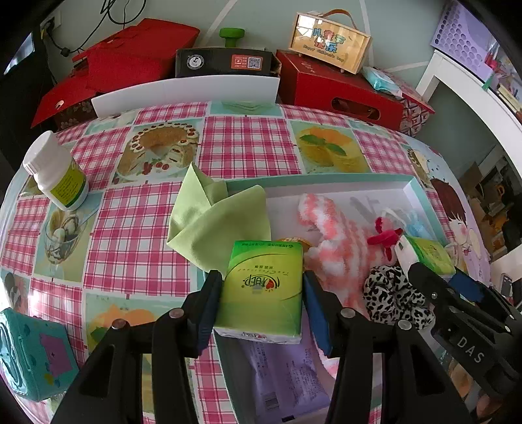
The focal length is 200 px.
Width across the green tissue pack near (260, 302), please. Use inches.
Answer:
1.7 inches
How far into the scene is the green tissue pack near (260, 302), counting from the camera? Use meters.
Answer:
0.100 meters
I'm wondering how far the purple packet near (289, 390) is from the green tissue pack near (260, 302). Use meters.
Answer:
0.090 meters
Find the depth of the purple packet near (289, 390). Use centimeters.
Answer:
11.3 centimeters
